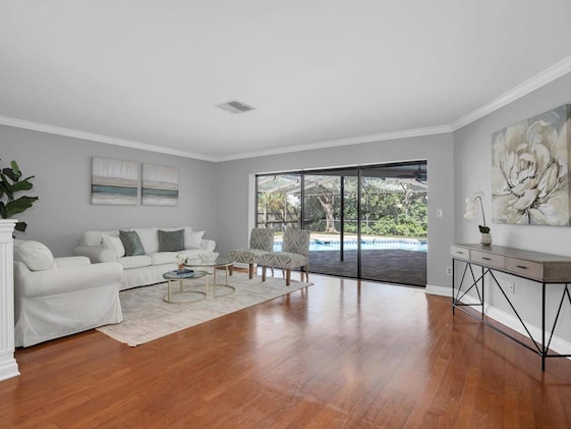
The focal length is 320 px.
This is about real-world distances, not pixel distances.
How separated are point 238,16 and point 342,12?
0.69m

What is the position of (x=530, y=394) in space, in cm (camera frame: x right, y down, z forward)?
(168, 123, 213)

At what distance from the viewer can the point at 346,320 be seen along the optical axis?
3.61m

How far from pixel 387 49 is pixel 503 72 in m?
1.30

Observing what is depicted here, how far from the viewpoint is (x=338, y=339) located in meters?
3.06

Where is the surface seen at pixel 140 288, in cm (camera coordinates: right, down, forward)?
(-226, 117, 503)

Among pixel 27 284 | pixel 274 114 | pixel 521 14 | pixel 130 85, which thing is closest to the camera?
pixel 521 14

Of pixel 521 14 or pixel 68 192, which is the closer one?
pixel 521 14

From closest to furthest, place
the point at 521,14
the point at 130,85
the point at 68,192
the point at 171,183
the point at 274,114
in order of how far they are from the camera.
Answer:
the point at 521,14, the point at 130,85, the point at 274,114, the point at 68,192, the point at 171,183

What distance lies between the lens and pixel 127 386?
7.39ft

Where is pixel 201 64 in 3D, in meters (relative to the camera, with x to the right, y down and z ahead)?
(-0.75, -1.34, 2.86)

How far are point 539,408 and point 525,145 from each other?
7.86 ft

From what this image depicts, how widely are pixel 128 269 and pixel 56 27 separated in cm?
355

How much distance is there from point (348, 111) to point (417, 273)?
335 cm

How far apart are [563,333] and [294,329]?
2431 millimetres

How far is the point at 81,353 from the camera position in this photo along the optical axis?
2815 millimetres

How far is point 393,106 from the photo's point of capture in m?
3.90

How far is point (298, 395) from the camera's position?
2122mm

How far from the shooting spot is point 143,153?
6219 millimetres

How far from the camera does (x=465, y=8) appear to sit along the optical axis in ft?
6.69

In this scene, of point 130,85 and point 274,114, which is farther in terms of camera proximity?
point 274,114

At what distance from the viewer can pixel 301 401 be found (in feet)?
6.74

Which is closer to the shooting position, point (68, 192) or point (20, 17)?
point (20, 17)
